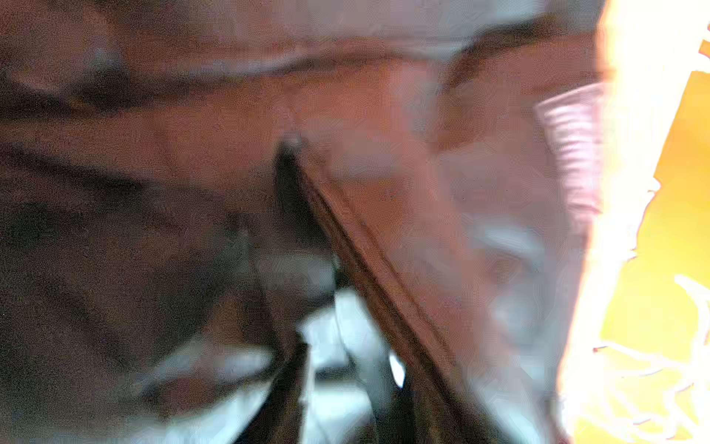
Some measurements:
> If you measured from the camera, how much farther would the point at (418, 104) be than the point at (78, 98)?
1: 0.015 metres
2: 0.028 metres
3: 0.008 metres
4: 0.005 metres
2
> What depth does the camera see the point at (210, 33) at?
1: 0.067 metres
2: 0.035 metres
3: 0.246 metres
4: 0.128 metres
1
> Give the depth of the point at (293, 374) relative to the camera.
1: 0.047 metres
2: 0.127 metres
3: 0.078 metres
3
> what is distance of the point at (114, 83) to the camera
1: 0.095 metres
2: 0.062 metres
2
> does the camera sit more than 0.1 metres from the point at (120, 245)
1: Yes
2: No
2
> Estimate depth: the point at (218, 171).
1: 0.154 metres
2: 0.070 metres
2
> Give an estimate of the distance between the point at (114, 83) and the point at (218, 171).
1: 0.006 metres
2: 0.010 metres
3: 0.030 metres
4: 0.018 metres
3
